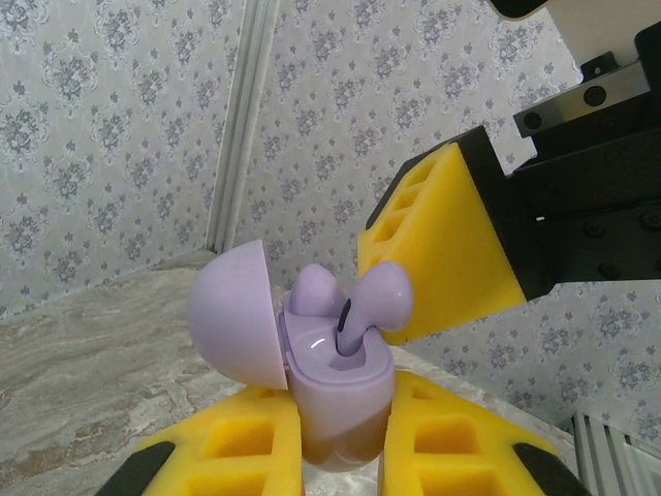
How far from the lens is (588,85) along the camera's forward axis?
0.391 feet

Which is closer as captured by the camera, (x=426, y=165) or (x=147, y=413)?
(x=426, y=165)

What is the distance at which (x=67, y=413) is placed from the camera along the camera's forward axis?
409 mm

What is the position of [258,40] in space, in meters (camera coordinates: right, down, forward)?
(-0.136, -0.366, 0.710)

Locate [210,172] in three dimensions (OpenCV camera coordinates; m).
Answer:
(-0.241, -0.147, 0.778)

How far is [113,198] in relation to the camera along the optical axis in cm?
60.5

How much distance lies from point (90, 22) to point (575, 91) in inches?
22.04

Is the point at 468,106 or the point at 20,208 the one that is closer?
the point at 20,208

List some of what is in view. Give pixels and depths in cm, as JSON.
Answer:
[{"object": "lavender plastic charging case", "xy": [333, 388], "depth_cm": 7.0}]

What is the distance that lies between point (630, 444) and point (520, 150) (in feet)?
1.56

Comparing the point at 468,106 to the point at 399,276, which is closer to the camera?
the point at 399,276

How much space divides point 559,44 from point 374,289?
0.62 meters

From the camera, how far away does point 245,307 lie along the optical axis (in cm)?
7.0

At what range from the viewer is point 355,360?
0.269ft

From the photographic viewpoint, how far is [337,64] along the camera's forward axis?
0.68 metres

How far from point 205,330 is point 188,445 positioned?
1.9 cm

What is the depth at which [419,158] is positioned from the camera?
0.14 meters

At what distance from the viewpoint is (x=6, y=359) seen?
17.64 inches
